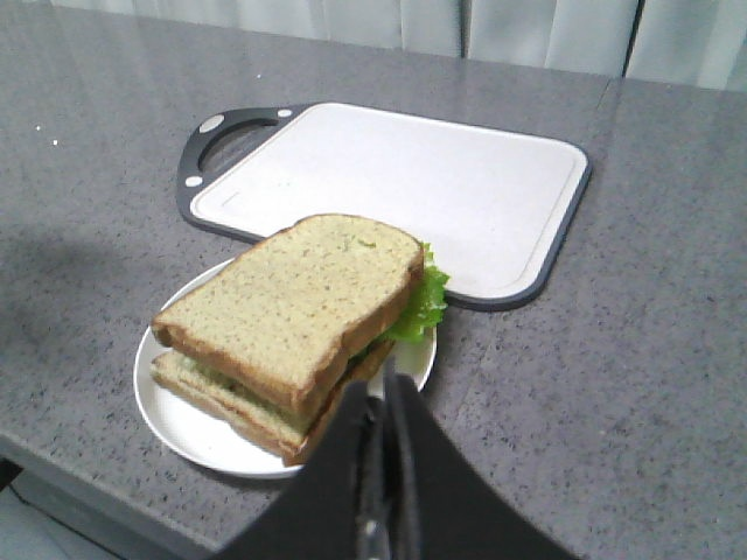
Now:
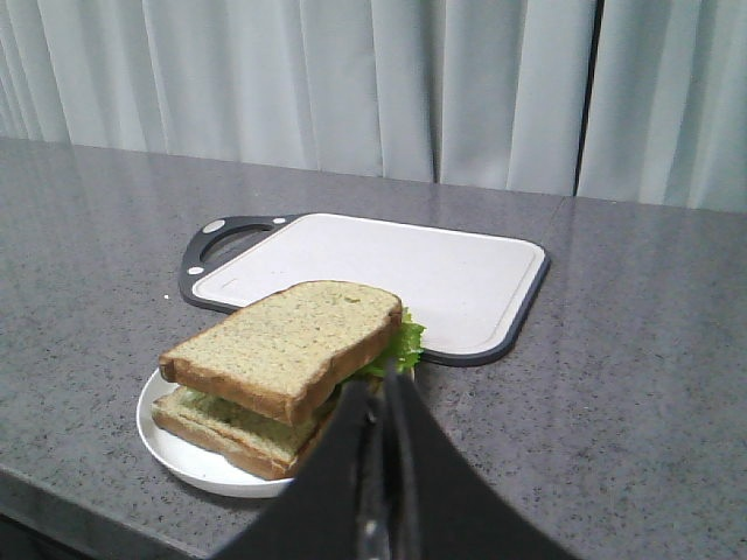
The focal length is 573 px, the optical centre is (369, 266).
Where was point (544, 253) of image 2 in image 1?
[586, 160]
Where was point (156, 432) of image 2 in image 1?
[157, 393]
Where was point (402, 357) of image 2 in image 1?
[422, 313]
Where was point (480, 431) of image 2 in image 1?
[506, 395]
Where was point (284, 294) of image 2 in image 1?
[289, 233]
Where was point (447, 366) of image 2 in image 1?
[472, 311]
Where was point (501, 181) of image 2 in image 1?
[539, 56]
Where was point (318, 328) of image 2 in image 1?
[327, 287]
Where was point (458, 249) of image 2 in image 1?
[487, 153]
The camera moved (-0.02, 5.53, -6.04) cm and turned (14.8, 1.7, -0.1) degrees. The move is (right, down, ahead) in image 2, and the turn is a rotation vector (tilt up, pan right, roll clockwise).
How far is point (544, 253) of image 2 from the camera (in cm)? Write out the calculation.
Same point in image 1: (586, 160)
Lens distortion: small
Without the rotation = (586, 160) rotated by (-14.8, -1.7, 0.1) degrees = (564, 310)
Shift in y = 310 - 253 = 57 px
Pixels from centre = 310 - 266 = 44 px
Depth = (focal length · move down - pixels from centre · move ahead) / shift = (573 · 5.53 - 44 · (-6.04)) / 57 = (3168.69 - (-265.76)) / 57 = 3434.45 / 57 = 60.3 cm
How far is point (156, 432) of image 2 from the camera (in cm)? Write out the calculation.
Same point in image 1: (157, 393)
Lens distortion: small
Without the rotation = (157, 393) rotated by (-14.8, -1.7, 0.1) degrees = (115, 564)
Shift in y = 564 - 432 = 132 px
Pixels from centre = 564 - 266 = 298 px
Depth = (focal length · move down - pixels from centre · move ahead) / shift = (573 · 5.53 - 298 · (-6.04)) / 132 = (3168.69 - (-1799.92)) / 132 = 4968.61 / 132 = 37.6 cm
